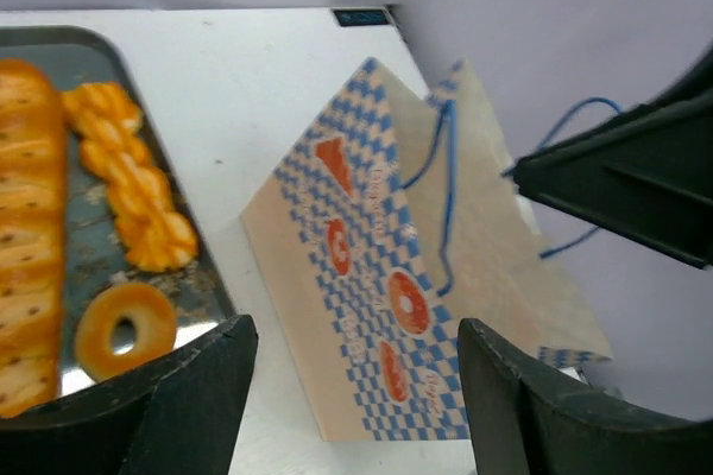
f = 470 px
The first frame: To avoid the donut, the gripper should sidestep right.
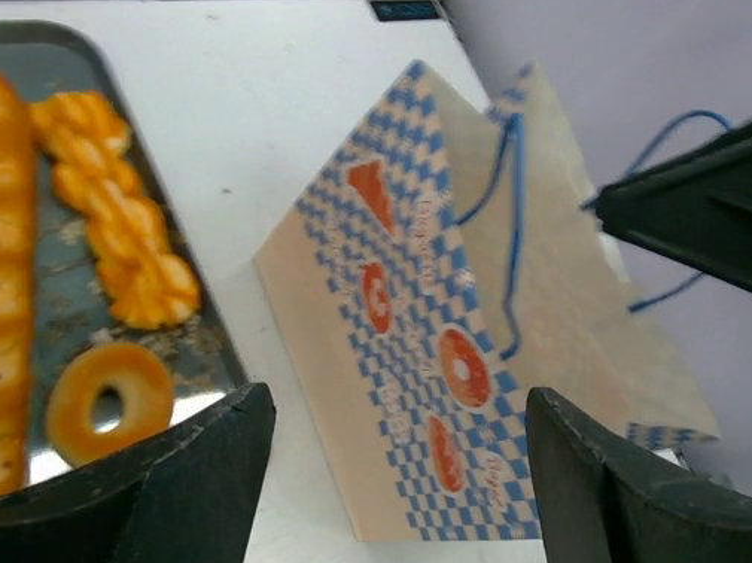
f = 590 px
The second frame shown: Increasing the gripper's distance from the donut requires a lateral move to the right.
